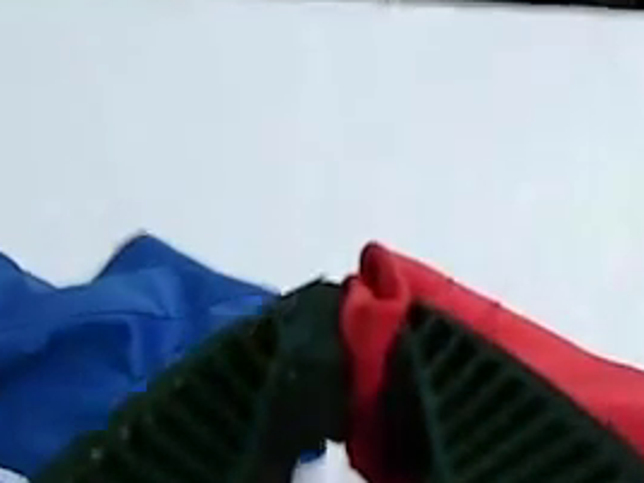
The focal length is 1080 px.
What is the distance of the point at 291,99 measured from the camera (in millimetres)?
586

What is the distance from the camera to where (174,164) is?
1.842 feet

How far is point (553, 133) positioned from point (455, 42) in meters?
0.09

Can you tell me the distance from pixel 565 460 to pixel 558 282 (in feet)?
1.32

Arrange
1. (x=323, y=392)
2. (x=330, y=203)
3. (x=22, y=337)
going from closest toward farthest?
(x=323, y=392) → (x=22, y=337) → (x=330, y=203)

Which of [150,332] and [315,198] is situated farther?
[315,198]

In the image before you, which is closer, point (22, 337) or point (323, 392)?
point (323, 392)

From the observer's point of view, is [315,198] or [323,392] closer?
[323,392]

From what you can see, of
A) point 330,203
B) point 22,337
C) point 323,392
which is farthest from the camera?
point 330,203

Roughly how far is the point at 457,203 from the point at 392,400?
411 mm

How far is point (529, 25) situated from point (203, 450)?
0.54 m

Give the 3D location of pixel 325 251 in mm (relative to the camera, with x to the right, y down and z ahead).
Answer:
(2, 4, 516)

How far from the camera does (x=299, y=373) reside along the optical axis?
121 mm

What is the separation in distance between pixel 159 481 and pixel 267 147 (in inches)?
18.43

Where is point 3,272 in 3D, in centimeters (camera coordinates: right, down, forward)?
(-12.5, 1.2, 44.5)

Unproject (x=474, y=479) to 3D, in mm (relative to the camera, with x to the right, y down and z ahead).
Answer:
(14, 22, 100)

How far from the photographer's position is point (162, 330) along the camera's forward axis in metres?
0.45

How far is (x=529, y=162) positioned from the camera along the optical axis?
0.54m

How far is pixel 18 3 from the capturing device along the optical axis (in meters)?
0.66

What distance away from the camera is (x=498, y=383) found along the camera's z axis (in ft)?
0.37

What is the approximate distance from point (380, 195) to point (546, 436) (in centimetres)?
43.3

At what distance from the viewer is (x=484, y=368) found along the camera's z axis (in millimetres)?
116

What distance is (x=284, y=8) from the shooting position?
639 mm
